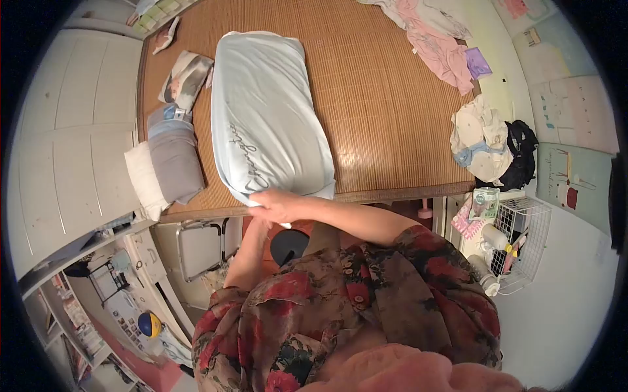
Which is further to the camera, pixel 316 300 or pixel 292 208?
pixel 292 208

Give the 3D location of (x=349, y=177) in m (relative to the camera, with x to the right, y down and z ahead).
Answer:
(0.126, -0.103, 0.775)

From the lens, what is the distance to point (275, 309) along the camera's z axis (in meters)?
0.251

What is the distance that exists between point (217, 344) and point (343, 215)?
0.290 meters

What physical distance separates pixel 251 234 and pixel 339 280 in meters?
0.270

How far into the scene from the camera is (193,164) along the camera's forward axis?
790mm

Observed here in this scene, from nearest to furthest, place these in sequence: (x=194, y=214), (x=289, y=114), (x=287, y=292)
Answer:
(x=287, y=292) < (x=289, y=114) < (x=194, y=214)

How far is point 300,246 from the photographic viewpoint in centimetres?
134.7

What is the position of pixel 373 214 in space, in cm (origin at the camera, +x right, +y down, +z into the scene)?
(10.4, 2.0, 35.9)

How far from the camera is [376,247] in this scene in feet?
1.141

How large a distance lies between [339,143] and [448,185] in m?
0.481

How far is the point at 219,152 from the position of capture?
447 millimetres

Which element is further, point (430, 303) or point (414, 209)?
point (414, 209)

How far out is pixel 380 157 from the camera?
737 millimetres

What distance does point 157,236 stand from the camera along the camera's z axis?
1.100 metres

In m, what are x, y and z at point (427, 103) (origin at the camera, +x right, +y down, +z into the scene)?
(0.442, -0.404, 0.643)

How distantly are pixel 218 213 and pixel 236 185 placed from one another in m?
0.623

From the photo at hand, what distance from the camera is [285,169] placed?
0.507 meters

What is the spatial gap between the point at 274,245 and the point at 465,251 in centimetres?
115.9

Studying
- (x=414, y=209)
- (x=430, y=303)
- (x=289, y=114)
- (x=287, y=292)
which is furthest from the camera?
(x=414, y=209)

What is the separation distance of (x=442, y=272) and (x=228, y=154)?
0.472 meters

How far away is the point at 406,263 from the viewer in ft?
0.881
